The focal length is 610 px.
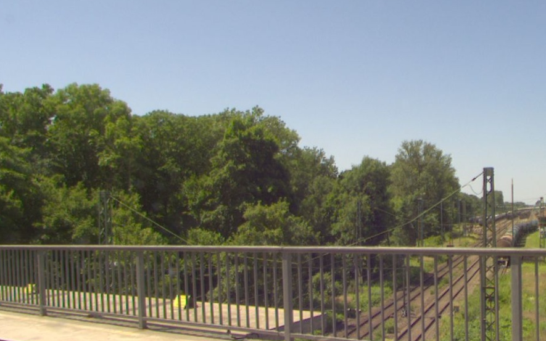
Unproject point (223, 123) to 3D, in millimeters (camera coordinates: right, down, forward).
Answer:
(-5791, -5275, 75640)

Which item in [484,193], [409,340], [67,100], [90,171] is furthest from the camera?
[90,171]

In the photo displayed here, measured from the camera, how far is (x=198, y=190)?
7100cm

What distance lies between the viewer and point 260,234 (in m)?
51.7

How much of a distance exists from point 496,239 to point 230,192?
160 feet

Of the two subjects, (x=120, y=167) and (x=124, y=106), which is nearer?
(x=120, y=167)

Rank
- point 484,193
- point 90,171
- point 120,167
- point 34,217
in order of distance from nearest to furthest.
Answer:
point 484,193 < point 34,217 < point 120,167 < point 90,171

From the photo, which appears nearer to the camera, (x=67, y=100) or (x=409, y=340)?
(x=409, y=340)

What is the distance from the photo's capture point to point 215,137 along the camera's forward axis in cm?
7531

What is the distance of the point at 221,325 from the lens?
21.9 feet

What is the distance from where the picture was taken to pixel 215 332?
7.05m

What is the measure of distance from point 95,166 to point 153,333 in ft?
216

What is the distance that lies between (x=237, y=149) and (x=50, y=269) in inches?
2397

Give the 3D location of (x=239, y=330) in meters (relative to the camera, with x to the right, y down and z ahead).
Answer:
(-0.35, 1.63, 6.44)

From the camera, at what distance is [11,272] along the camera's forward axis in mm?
9882

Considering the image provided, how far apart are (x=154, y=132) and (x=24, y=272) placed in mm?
70096

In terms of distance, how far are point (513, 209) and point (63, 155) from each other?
4523cm

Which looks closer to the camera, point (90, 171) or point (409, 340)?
point (409, 340)

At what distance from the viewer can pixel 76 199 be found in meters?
52.3

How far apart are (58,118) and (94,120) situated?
8362 millimetres

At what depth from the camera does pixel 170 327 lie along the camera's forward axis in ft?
25.1

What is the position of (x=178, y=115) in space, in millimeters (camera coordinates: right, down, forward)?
(-10992, -6176, 76095)

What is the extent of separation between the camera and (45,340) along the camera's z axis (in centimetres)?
739
